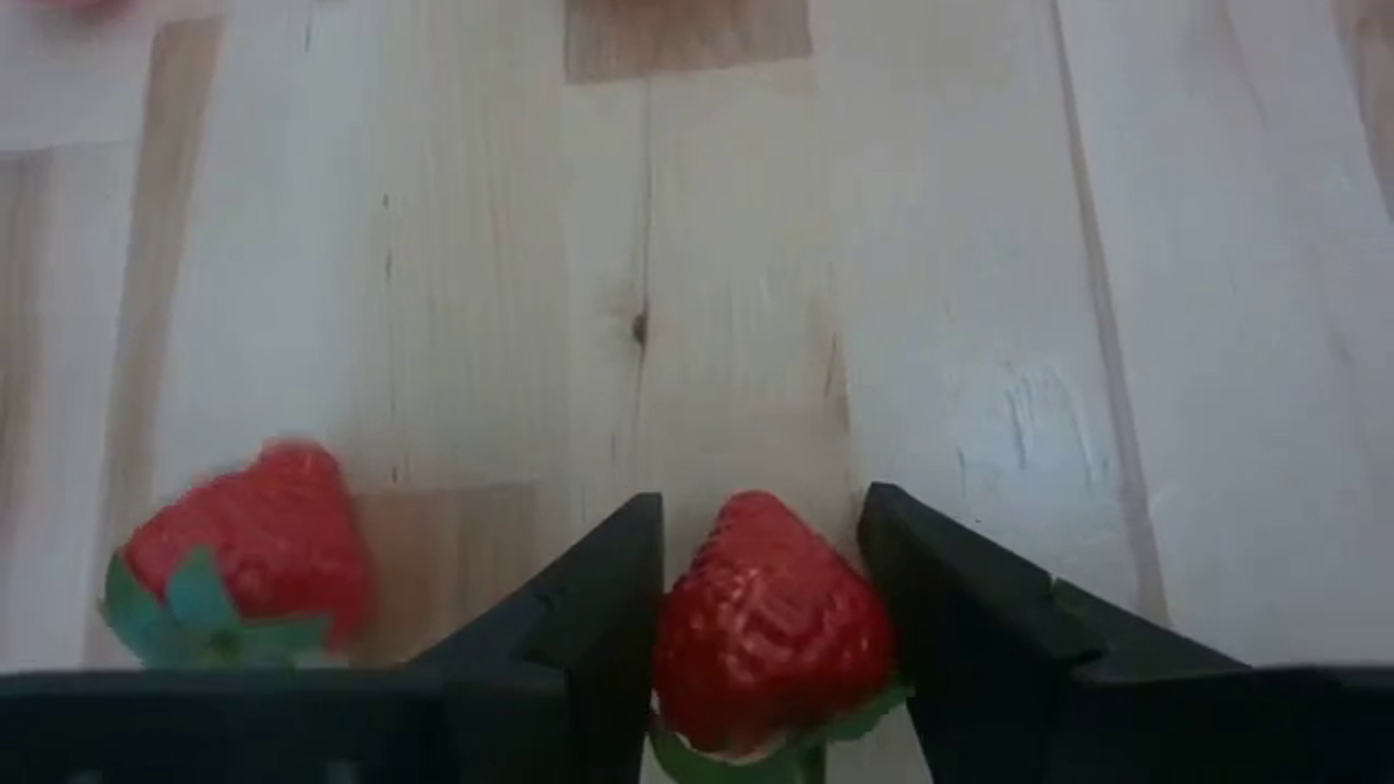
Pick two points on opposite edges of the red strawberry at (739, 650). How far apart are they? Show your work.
Physical size ≈ 2.7 cm
Edges: (674, 586), (833, 741)
Size in pixels = √((833 - 674)² + (741 - 586)²) = 222 px
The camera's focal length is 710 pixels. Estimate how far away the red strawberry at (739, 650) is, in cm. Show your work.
Distance from the camera = focal length × physical size / size in pixels = 710 × 2.7 / 222 = 8.6 cm
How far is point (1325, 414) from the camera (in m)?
0.10
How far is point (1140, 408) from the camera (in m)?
0.10
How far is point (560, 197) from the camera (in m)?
0.12
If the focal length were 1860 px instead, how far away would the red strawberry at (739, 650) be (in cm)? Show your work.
Distance from the camera = focal length × physical size / size in pixels = 1860 × 2.7 / 222 = 22.6 cm
